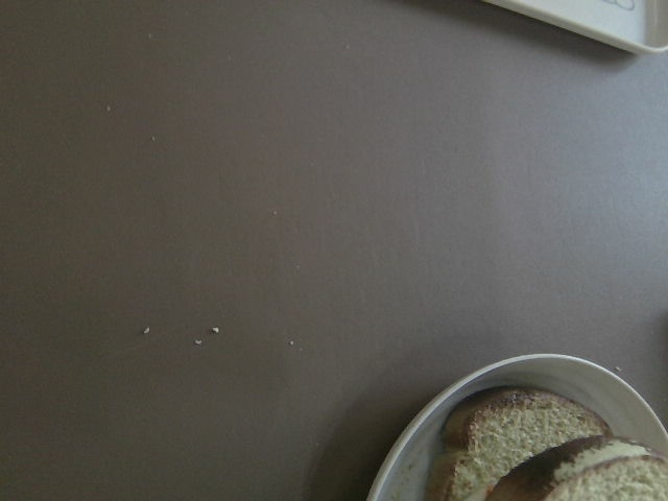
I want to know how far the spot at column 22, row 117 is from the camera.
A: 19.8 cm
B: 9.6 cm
A
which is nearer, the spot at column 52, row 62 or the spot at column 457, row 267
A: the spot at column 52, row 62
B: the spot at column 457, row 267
A
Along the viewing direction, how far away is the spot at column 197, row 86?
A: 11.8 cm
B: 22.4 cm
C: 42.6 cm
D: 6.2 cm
B
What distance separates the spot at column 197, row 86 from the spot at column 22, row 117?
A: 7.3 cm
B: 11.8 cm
A
